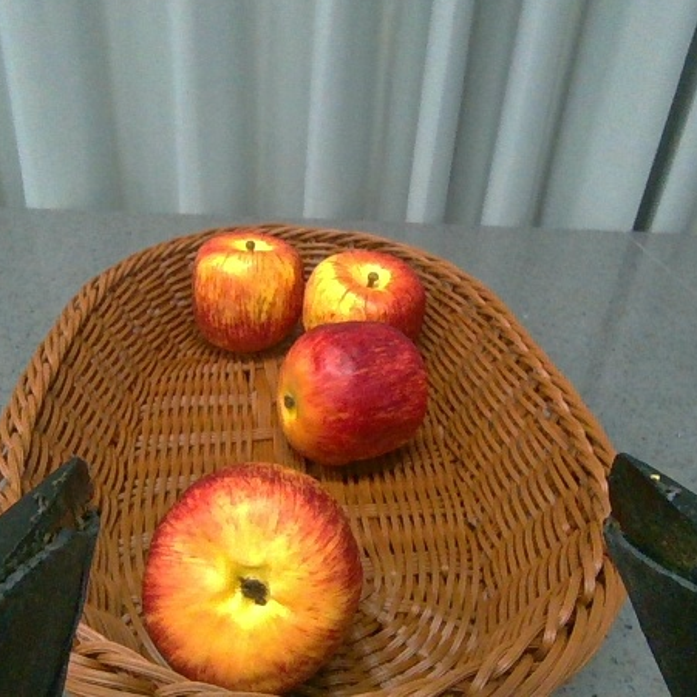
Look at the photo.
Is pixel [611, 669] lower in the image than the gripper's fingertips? Yes.
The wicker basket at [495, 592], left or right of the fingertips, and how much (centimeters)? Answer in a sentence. The left/right displacement of the wicker basket at [495, 592] relative to the tool tip is 7.3 centimeters to the right.
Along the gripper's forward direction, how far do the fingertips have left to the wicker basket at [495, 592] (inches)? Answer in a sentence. The wicker basket at [495, 592] lies ahead of the gripper tips, along the gripper axis, by 3.0 inches.
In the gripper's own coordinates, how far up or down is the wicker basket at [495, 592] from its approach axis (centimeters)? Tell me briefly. It's 13.4 centimeters down.
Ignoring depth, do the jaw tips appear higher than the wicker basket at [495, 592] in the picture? Yes.
